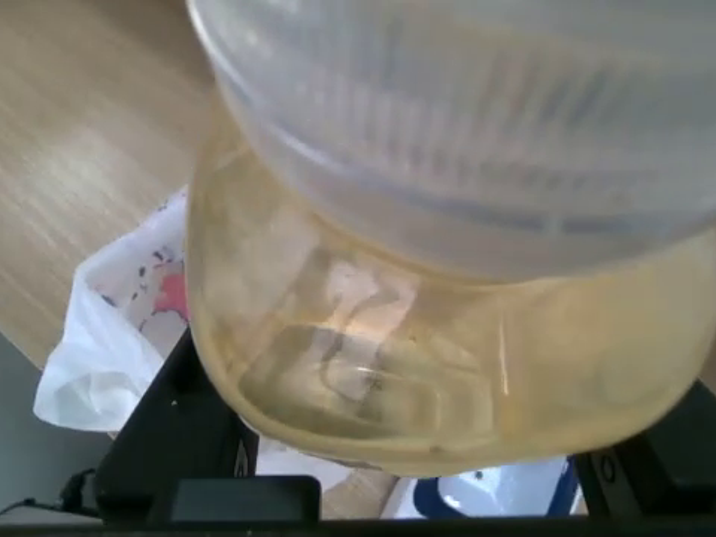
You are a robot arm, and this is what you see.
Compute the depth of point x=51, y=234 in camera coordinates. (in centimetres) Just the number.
37.4
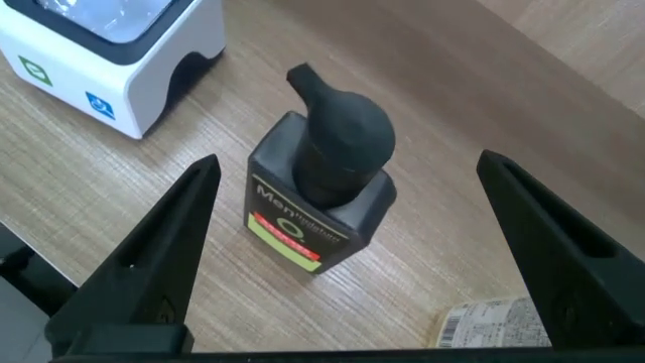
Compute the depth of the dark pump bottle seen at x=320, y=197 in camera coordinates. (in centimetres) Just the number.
13.7
